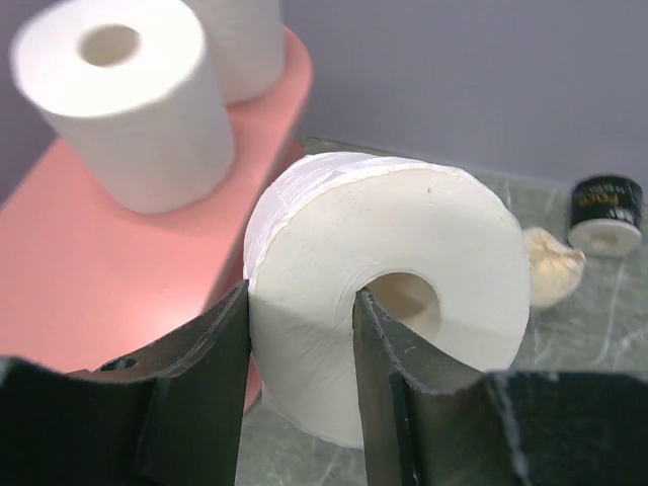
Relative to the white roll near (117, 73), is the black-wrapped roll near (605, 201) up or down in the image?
Down.
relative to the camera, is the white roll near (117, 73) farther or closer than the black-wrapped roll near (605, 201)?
Closer.
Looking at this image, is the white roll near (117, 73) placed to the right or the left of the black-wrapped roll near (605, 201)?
Left.
